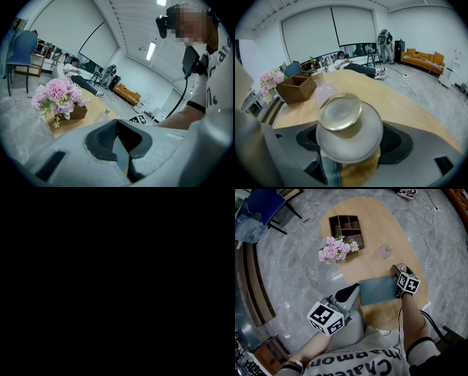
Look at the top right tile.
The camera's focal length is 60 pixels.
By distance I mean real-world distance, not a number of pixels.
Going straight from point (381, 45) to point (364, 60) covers 96 cm.
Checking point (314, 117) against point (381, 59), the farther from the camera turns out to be point (381, 59).
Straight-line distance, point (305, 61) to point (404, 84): 273 cm.
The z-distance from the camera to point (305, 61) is 149 cm.
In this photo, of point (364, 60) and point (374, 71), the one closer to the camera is point (374, 71).
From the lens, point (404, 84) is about 89 cm away.
